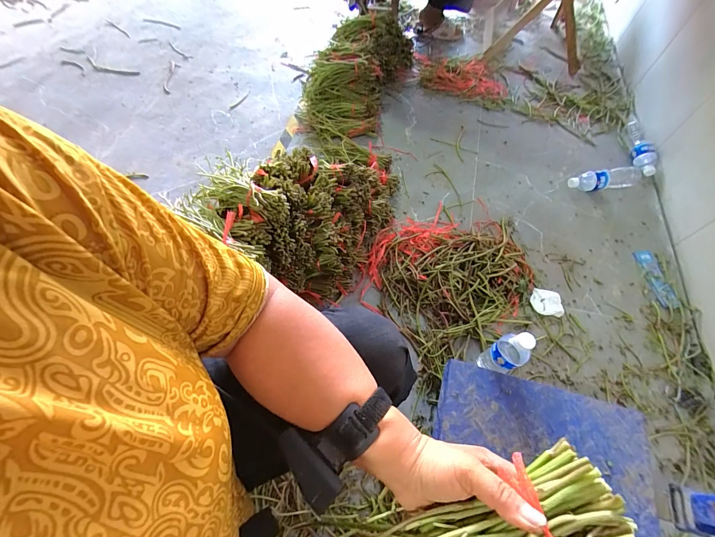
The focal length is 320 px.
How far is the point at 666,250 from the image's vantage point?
101.2cm

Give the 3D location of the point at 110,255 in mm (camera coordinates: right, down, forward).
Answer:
(-138, -7, 178)

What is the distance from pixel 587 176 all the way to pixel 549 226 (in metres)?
0.269

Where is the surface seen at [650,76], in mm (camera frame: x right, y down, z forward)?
(1274, -837, 1389)

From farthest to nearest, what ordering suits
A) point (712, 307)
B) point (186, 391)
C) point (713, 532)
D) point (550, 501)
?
1. point (712, 307)
2. point (713, 532)
3. point (550, 501)
4. point (186, 391)

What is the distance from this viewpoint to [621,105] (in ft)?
4.645

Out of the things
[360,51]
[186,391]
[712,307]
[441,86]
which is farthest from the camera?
[441,86]

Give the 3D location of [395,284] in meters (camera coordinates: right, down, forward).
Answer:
(0.107, 0.043, 0.887)

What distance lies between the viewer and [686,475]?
2.293 feet

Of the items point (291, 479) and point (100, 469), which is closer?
point (100, 469)

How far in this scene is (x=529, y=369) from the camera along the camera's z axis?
0.798 metres

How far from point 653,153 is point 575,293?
736mm

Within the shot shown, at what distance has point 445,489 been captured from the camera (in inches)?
10.09

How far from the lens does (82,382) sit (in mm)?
152

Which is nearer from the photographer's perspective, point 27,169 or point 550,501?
point 27,169

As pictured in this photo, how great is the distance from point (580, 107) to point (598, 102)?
0.386ft

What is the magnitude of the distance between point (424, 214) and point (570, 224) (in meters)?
0.475

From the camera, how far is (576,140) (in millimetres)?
1292

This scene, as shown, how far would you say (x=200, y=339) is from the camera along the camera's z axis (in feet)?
0.834

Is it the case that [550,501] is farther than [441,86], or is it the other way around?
[441,86]

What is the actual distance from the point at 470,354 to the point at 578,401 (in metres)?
0.235

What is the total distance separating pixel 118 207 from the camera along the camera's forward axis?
0.608 feet

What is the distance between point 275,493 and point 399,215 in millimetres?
799
